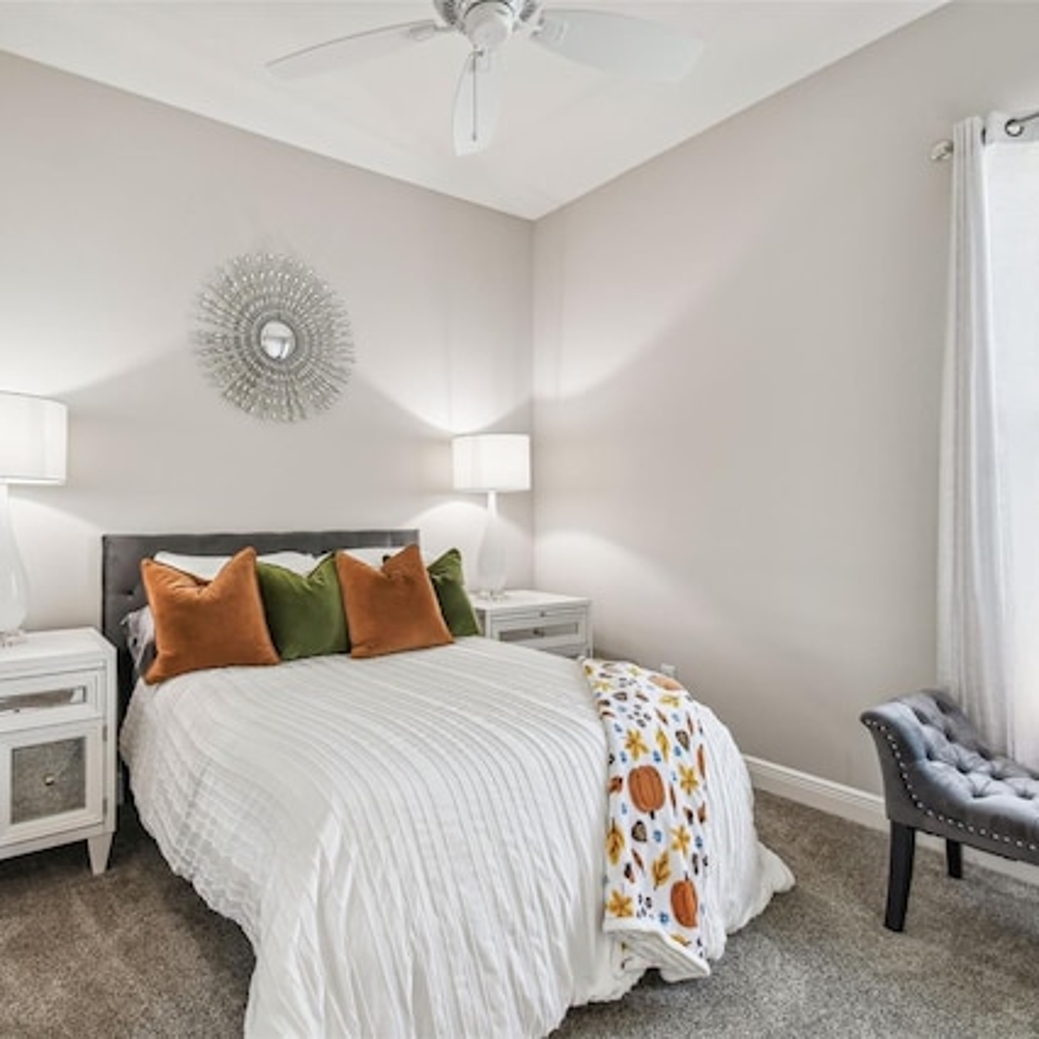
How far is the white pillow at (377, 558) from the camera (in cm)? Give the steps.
Edges: (344, 551), (401, 549)
Real size ≈ 25.5 cm
Size in pixels = √((401 − 344)² + (551 − 549)²) = 57 px
Focal length ≈ 720 px
Depth = focal length × real size ÷ size in pixels = 720 × 25.5 ÷ 57 = 322.1 cm
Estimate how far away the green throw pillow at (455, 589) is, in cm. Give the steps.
Edges: (443, 553), (467, 637)
Real size ≈ 36.0 cm
Size in pixels = √((467 − 443)² + (637 − 553)²) = 87 px
Depth = focal length × real size ÷ size in pixels = 720 × 36.0 ÷ 87 = 297.9 cm
